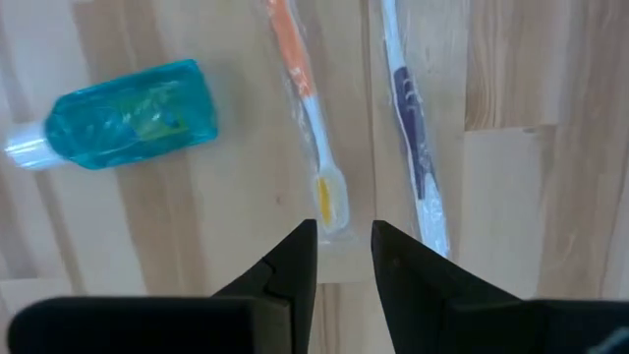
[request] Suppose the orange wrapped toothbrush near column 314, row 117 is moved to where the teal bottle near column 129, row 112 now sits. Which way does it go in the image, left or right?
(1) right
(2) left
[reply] (2)
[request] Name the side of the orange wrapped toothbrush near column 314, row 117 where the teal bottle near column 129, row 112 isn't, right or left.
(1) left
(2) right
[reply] (2)
